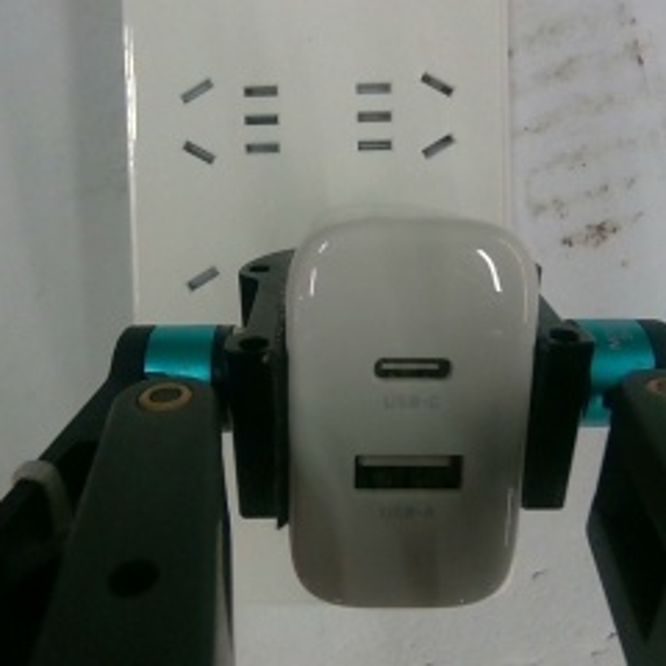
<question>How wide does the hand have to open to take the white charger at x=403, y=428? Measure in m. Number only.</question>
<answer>0.034</answer>
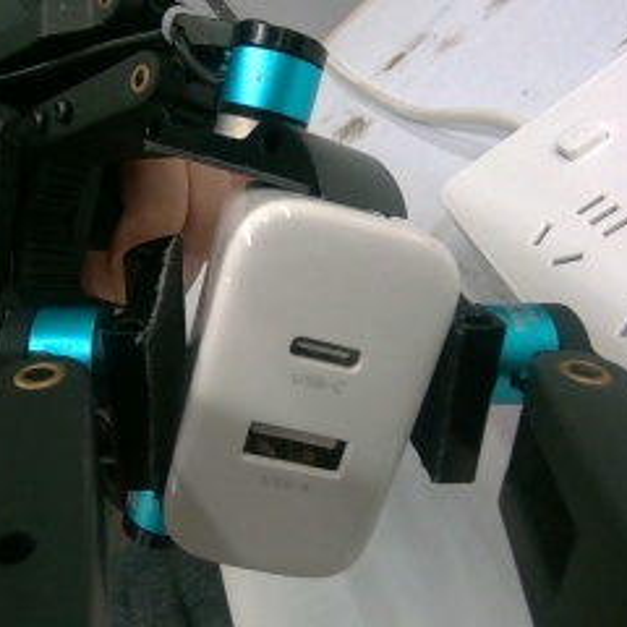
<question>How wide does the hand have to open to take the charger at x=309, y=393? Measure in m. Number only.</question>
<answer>0.033</answer>
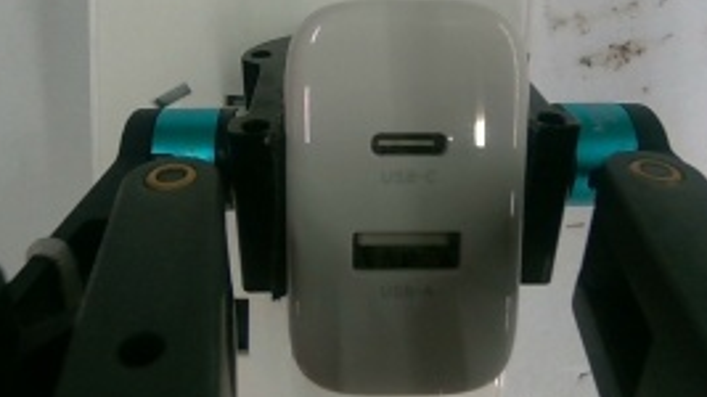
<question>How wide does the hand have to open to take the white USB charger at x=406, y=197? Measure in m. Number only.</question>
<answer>0.032</answer>
